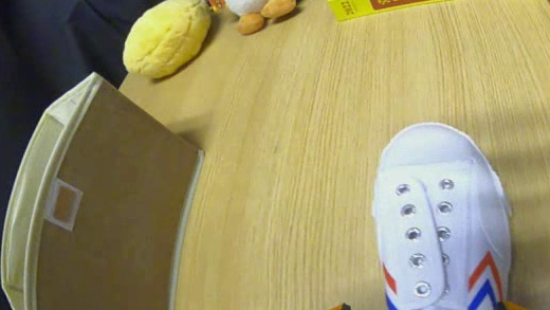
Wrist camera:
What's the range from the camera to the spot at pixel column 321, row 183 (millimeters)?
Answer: Roughly 298 millimeters
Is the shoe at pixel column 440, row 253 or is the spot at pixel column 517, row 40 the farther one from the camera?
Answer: The spot at pixel column 517, row 40
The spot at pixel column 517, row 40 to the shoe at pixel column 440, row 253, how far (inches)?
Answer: Roughly 10.3 inches
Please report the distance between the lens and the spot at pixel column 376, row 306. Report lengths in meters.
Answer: Roughly 0.218 meters
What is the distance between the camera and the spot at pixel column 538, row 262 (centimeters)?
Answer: Roughly 16.6 centimeters
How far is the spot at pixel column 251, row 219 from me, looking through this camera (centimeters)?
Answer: Roughly 32.1 centimeters
